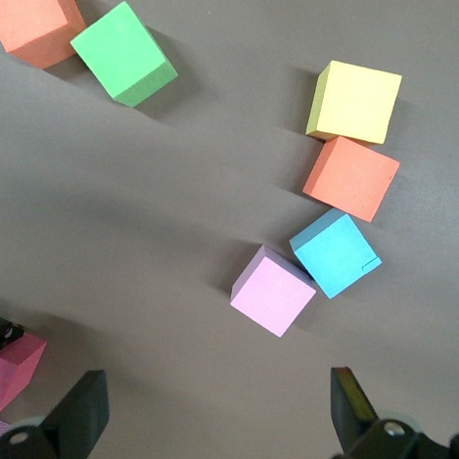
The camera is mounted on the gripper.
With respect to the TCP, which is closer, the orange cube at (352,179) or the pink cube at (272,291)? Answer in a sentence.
It's the pink cube.
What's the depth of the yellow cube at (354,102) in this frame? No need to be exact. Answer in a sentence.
It's about 0.33 m away.
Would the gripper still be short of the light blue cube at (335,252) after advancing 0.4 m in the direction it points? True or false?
False.
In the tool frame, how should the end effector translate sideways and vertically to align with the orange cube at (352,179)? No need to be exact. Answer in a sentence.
Shift 0.11 m right and 0.09 m up.
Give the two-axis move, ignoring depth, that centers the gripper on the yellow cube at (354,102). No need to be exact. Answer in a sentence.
Translate 0.11 m right and 0.16 m up.
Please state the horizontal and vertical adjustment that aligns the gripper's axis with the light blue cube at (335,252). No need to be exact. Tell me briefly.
0.10 m right and 0.02 m up, roughly.
